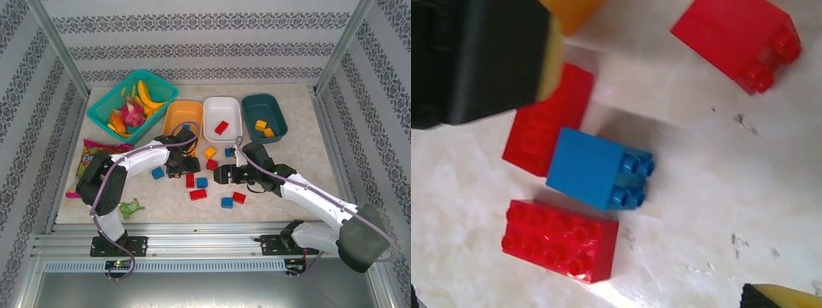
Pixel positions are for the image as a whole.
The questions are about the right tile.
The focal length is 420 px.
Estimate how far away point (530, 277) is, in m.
0.254
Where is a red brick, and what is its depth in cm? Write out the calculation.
Location: (559, 242)
Edge pixels: (551, 271), (567, 209)
Apparent span = sqrt((567 - 551)^2 + (271 - 209)^2) = 64 px
Real span: about 3.4 cm
Distance = focal length * real span / apparent span = 420 * 3.4 / 64 = 22.3 cm
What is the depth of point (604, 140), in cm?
19.8
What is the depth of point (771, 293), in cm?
8.3
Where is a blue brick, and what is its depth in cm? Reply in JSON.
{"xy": [599, 167], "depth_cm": 19.8}
